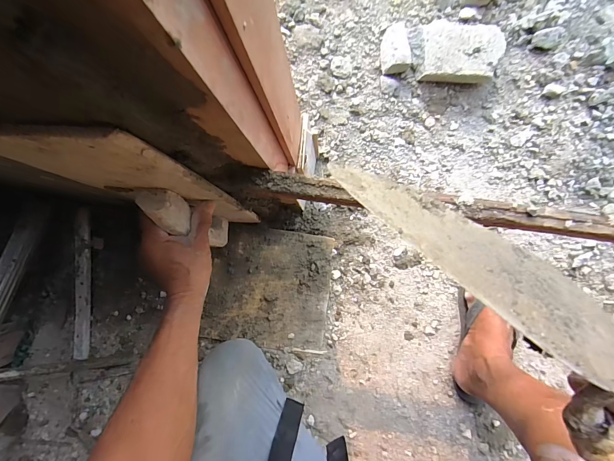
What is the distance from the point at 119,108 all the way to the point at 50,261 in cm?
69.4

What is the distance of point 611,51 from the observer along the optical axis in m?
0.622

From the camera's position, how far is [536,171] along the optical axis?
0.652 meters

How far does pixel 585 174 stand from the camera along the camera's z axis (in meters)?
0.645

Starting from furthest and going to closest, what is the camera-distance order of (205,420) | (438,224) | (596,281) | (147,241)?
(596,281) → (205,420) → (147,241) → (438,224)

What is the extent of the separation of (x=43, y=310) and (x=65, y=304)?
0.136 ft

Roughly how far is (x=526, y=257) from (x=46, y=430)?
94.5cm

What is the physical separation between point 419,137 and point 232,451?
2.140 feet

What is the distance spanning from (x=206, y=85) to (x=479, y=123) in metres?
0.677

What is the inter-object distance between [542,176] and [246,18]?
0.693 meters

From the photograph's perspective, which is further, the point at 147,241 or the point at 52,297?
the point at 52,297

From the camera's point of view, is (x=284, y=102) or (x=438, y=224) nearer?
(x=438, y=224)

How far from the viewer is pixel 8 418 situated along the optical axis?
27.37 inches

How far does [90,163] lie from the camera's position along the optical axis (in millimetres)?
263

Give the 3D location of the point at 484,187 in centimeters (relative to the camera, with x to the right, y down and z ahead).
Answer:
(36.9, -8.9, 66.0)

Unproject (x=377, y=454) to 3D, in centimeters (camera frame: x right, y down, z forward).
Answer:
(14.1, 44.7, 63.3)

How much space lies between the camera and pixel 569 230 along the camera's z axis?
0.324 metres

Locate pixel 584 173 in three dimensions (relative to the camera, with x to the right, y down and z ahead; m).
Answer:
(0.566, -0.117, 0.646)

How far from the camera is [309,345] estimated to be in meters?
0.654

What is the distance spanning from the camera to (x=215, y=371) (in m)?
0.541

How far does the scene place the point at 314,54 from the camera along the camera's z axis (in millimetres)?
663

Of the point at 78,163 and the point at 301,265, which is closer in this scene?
the point at 78,163

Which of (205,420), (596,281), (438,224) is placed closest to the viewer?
(438,224)
